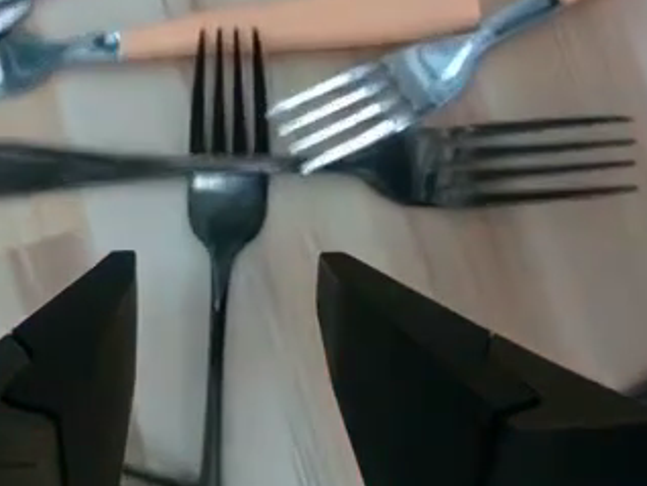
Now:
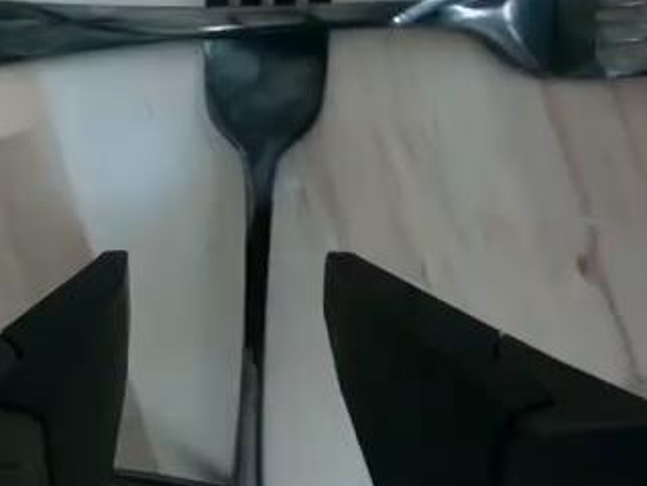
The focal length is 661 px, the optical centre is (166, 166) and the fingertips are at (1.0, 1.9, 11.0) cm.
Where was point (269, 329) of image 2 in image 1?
[225, 369]
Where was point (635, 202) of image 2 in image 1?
[470, 291]
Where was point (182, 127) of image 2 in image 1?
[171, 233]
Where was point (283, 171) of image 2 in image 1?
[238, 264]
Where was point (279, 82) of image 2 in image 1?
[236, 204]
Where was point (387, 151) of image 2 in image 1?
[306, 252]
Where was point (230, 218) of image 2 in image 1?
[200, 294]
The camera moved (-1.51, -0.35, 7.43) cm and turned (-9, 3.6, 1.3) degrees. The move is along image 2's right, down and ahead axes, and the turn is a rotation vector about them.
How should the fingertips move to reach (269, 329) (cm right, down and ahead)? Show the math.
In image 1: (225, 369)
Lens distortion: small
With the camera's turn undone = (225, 369) rotated by (9, -3.6, -1.3) degrees = (185, 258)
Shift in x = 185 − 269 = -84 px
Pixels from centre = 185 − 166 = 19 px
Depth = (focal length × move right − pixels from centre × move ahead) / shift = (661 × (-1.51) − 19 × 7.43) / (-84) = (-998.11 − 141.17) / (-84) = -1139.28 / (-84) = 13.6 cm
Right of the camera = (x − centre x) × depth / focal length = (269 − 166) × 13.6 / 661 = 2.1 cm
Down from the camera = (y − centre y) × depth / focal length = (329 − 166) × 13.6 / 661 = 3.4 cm
Offset = (right, down, depth) − fingertips = (2.1, 3.4, 13.6) − (1.0, 1.9, 11.0) = (1.1, 1.5, 2.6) cm
If I closed now, would that point be between the fingertips? no
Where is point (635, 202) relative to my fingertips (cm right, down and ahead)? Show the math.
In image 1: (470, 291)
Lens distortion: small
With the camera's turn undone = (470, 291) rotated by (9, -3.6, -1.3) degrees = (418, 178)
Shift in x = 418 − 635 = -217 px
Pixels from centre = 418 − 166 = 252 px
Depth = (focal length × move right − pixels from centre × move ahead) / shift = (661 × (-1.51) − 252 × 7.43) / (-217) = (-998.11 − 1872.36) / (-217) = -2870.47 / (-217) = 13.2 cm
Right of the camera = (x − centre x) × depth / focal length = (635 − 166) × 13.2 / 661 = 9.4 cm
Down from the camera = (y − centre y) × depth / focal length = (202 − 166) × 13.2 / 661 = 0.7 cm
Offset = (right, down, depth) − fingertips = (9.4, 0.7, 13.2) − (1.0, 1.9, 11.0) = (8.4, -1.2, 2.2) cm
If I closed now, would that point be between the fingertips? no
